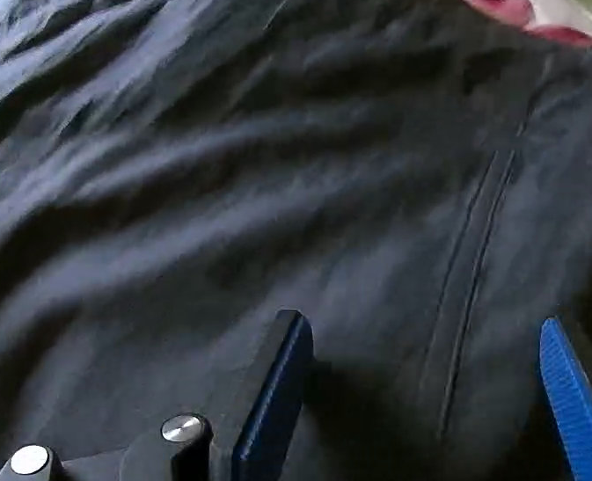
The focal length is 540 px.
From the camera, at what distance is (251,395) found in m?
0.093

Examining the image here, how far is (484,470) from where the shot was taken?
11.0 cm

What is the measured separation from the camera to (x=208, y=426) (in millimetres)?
85

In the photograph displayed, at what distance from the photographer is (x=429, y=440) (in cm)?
11.6

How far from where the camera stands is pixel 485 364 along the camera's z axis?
0.122 meters
